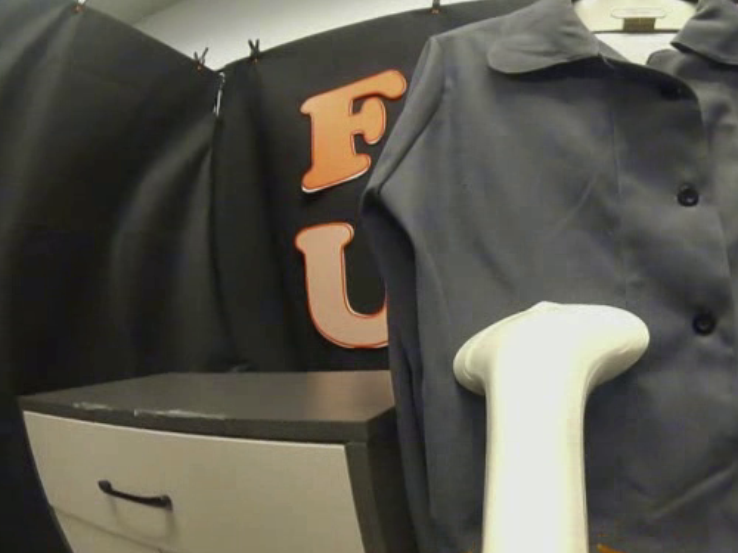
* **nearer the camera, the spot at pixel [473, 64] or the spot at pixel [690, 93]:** The spot at pixel [690, 93]
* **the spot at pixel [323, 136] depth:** 119.2 cm
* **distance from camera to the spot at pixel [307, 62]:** 126.6 cm
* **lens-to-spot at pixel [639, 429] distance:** 23.3 cm
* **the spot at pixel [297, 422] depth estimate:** 32.1 cm
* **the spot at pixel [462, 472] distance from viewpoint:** 27.2 cm
